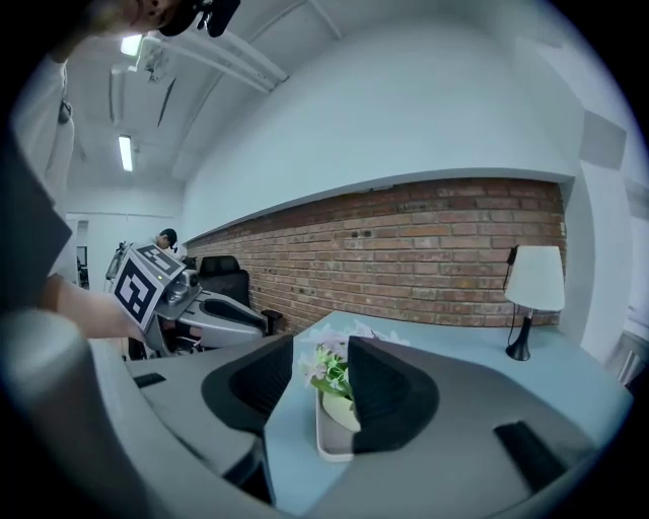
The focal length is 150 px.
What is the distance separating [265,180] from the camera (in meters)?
1.00

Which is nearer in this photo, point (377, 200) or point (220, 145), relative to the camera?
point (377, 200)

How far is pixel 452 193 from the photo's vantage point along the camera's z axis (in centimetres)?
52.3

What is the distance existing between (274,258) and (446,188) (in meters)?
1.16

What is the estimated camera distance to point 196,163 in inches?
96.75

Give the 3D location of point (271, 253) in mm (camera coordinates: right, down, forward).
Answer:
(-404, -29, 1176)

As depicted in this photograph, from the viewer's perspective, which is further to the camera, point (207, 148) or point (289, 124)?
point (207, 148)

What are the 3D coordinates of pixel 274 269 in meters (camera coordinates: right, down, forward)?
(-0.374, 0.090, 1.160)

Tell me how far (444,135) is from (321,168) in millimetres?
588

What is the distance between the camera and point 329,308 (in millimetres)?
897

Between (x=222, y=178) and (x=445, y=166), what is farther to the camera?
(x=222, y=178)

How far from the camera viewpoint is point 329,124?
698 mm

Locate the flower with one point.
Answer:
(320, 372)

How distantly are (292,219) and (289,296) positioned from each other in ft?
1.81

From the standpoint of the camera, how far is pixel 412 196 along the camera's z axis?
0.63 metres

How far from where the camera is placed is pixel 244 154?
119.9 centimetres

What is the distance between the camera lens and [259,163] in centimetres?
105.8

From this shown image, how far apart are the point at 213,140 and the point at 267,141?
193.7 cm
